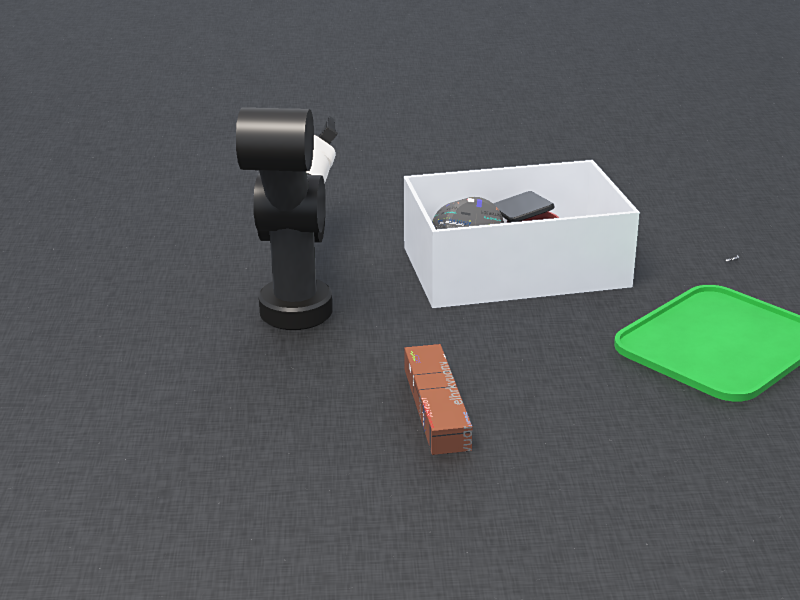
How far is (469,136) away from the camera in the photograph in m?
2.345

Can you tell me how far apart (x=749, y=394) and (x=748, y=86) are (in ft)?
4.026

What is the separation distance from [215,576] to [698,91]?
168.8 centimetres

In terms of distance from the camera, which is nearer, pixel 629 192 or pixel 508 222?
pixel 508 222

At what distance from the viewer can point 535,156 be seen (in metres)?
2.254

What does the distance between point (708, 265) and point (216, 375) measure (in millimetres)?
767

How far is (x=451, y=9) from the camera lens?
3.125 m

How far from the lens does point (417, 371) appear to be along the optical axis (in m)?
1.539

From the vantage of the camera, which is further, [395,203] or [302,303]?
[395,203]

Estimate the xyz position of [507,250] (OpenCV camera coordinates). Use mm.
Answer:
(151, -70, 1735)

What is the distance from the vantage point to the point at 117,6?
3176 millimetres

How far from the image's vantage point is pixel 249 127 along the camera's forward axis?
1509 millimetres

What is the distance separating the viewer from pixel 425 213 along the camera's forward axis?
175.1 cm

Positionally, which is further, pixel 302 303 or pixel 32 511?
pixel 302 303

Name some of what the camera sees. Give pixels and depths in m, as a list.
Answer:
- tray (716, 342): 1.659 m
- phone (523, 206): 1.796 m

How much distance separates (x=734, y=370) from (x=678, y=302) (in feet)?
0.599

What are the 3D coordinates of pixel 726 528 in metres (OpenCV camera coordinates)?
(0.350, 0.245, 1.322)

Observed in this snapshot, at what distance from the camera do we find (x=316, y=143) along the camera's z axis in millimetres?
1842
